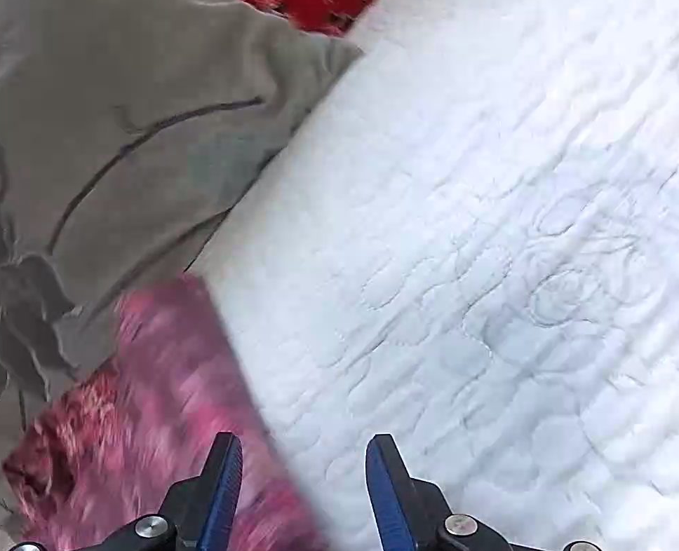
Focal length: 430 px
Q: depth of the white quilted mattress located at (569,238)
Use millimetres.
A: 129 millimeters.
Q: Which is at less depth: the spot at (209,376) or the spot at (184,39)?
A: The spot at (209,376) is closest.
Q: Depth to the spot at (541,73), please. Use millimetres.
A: The camera is 159 millimeters from the spot at (541,73).
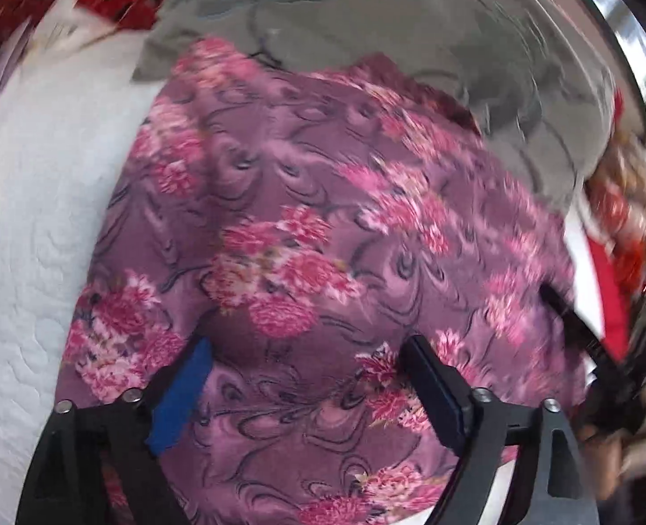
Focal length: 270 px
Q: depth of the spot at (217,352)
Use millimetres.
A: 94 millimeters.
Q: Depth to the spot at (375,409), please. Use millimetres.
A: The camera is 97 millimeters from the spot at (375,409).
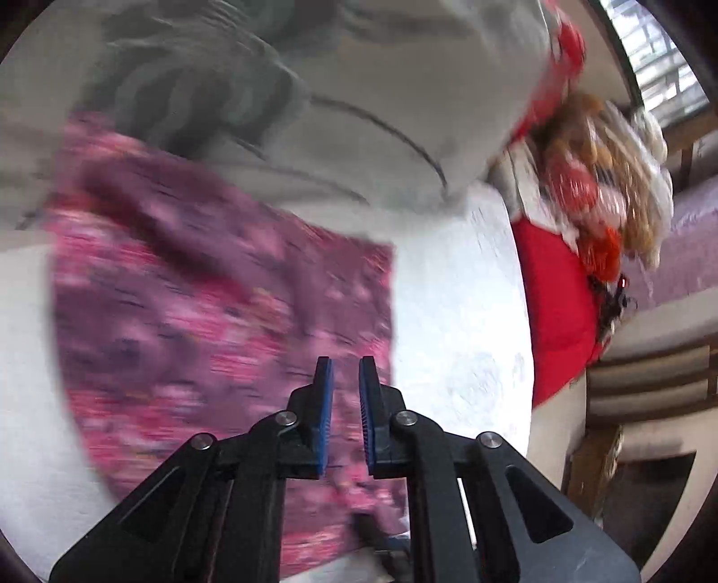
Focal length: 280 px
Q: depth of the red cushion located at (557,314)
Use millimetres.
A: 468 millimeters.
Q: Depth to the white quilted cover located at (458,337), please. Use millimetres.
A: The camera is 316 millimeters from the white quilted cover located at (458,337).
